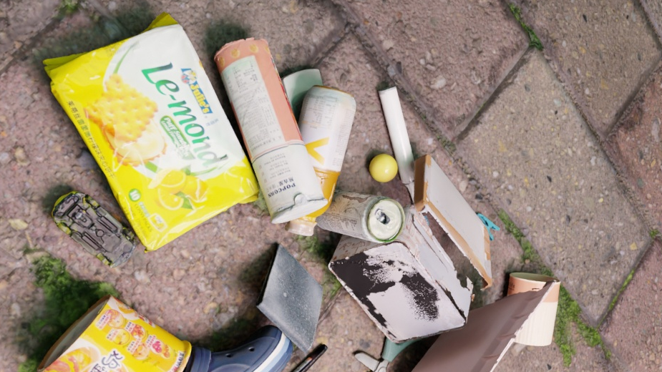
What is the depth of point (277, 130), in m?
0.75
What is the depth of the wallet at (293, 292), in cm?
85.3
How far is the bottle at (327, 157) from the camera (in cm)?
84.2
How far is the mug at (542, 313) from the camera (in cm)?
110.0
